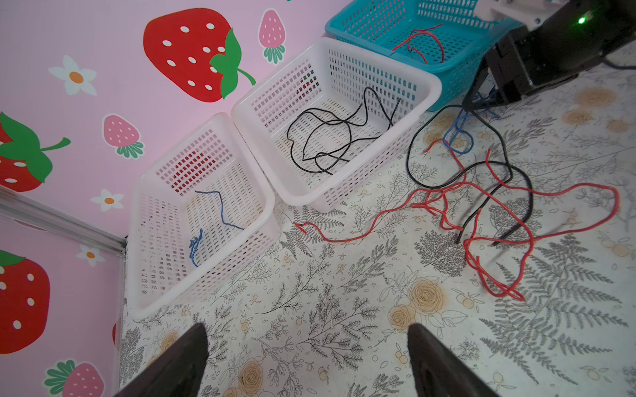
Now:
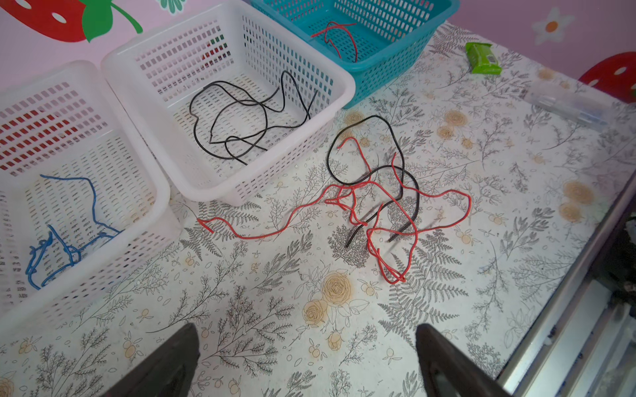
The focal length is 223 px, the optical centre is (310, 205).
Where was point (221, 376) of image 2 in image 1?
[312, 362]
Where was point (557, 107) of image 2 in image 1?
out of view
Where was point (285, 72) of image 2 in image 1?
[368, 89]
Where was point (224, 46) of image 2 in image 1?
[313, 79]
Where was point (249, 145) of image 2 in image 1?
[335, 159]
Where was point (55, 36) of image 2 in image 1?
[205, 99]
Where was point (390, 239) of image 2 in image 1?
[494, 247]
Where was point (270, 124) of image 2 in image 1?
[354, 138]
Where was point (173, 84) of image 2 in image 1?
[275, 118]
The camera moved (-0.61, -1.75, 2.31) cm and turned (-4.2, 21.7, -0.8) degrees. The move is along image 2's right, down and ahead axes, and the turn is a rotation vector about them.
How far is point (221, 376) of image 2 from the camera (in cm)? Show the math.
Same point in image 1: (312, 362)
Lens distortion: small, but non-square pixels can throw off triangulation
Estimated depth ≈ 26.2 cm
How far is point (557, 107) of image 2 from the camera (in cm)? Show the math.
Same point in image 1: out of view, so can't triangulate
Estimated depth ≈ 38.1 cm
